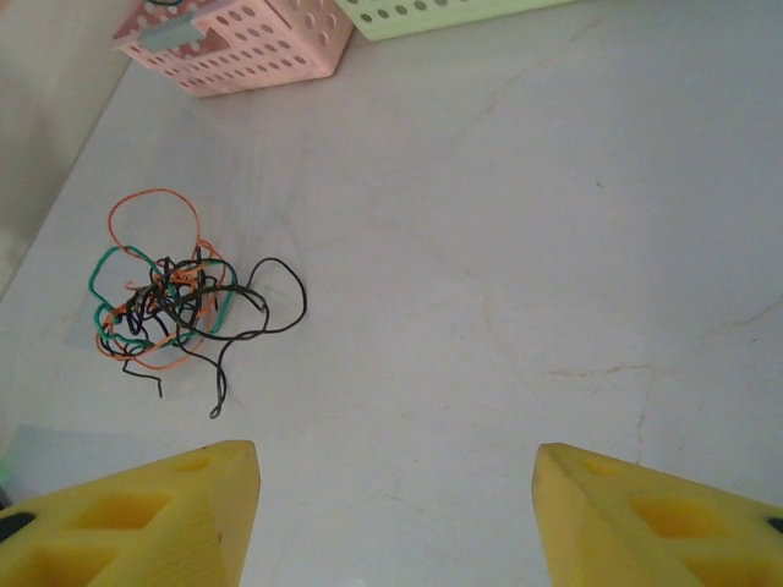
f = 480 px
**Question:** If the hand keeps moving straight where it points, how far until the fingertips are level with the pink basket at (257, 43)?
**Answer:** around 30.5 cm

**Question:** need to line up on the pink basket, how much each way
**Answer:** 9.6 cm to the left, 7.9 cm up

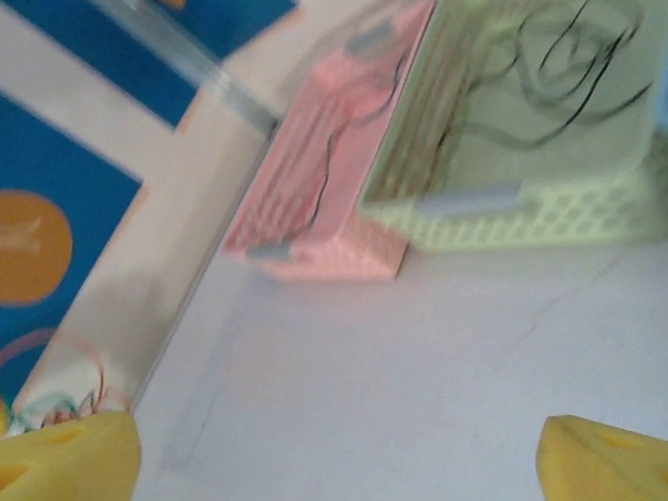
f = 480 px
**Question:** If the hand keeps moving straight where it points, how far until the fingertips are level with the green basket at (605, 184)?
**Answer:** around 17.2 cm

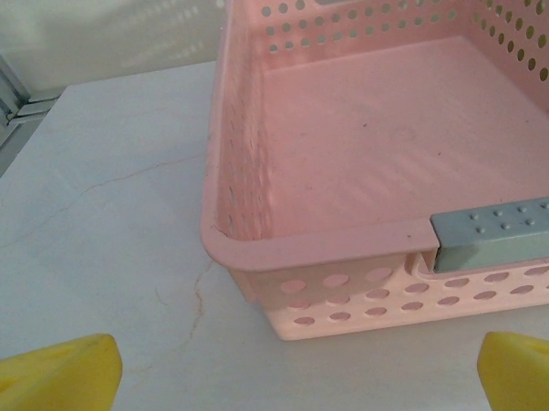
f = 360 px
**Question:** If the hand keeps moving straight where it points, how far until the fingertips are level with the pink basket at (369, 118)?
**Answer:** around 20.2 cm

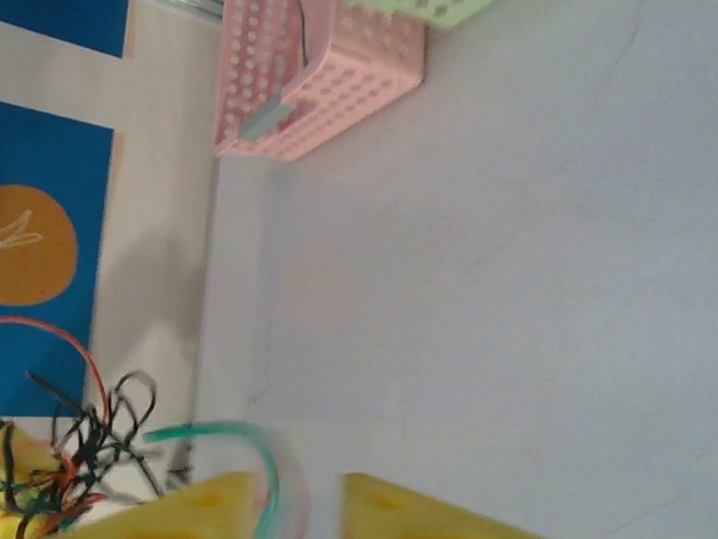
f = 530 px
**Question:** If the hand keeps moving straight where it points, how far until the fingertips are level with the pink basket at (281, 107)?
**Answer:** around 33.4 cm

